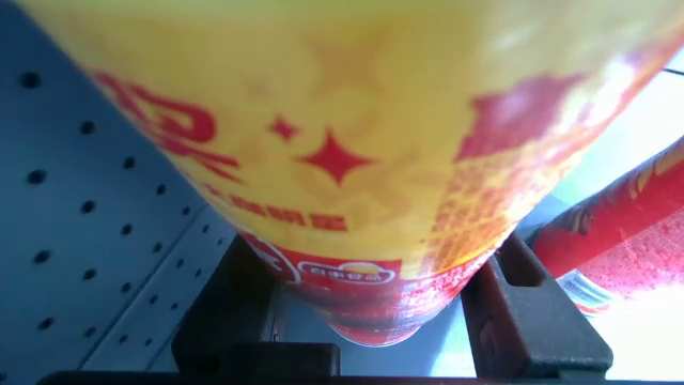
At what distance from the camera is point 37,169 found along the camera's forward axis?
133 millimetres

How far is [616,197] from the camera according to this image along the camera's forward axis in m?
0.17

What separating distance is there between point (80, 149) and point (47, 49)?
3.9 centimetres

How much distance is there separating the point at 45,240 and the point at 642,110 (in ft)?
1.35

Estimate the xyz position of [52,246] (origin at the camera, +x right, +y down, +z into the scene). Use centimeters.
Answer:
(-12.4, 2.3, 14.9)

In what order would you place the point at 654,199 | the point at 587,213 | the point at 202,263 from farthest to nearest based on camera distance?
the point at 202,263, the point at 587,213, the point at 654,199

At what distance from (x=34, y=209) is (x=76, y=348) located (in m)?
0.09

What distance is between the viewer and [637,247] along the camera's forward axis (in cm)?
16.0

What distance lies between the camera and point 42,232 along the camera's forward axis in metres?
0.14

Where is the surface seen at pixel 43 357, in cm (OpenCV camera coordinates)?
(-14.3, 7.9, 16.7)

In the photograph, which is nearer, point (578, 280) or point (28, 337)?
point (28, 337)

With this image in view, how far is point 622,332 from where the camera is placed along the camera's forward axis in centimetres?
21.2

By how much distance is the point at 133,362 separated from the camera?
221 millimetres

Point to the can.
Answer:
(353, 160)

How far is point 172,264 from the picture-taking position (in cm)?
21.9

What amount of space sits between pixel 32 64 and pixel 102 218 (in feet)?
0.24

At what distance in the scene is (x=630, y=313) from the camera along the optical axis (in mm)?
215

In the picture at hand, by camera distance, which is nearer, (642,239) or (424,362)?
(642,239)
